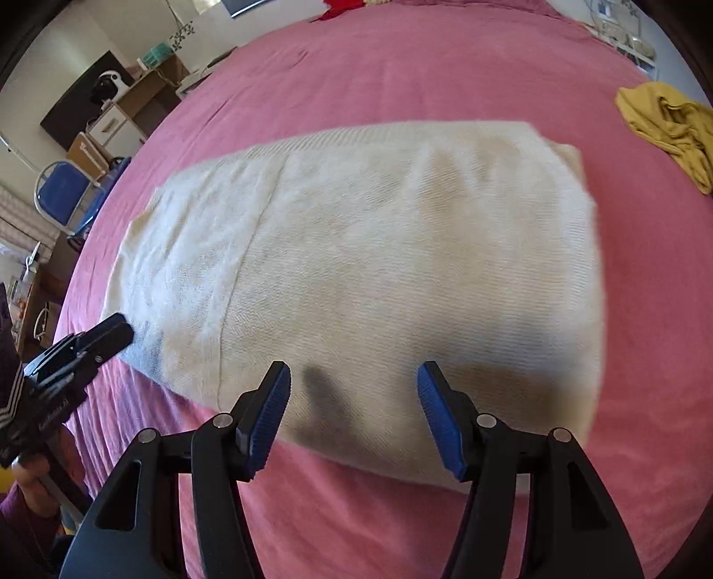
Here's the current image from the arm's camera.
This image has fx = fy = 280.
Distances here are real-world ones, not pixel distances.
Point (349, 375) and point (452, 436) are 8 centimeters apart.
Point (303, 273) and point (217, 332) are 8 centimeters apart.
Point (252, 441) and point (546, 301) are 14 centimeters apart.
Relative to the camera, point (358, 301) sits at a depth of 15 centimeters.
From where the picture was taken, point (217, 332) is about 18 centimeters away.
Weighing point (546, 301) against point (303, 273) for camera distance, the nearer is point (546, 301).
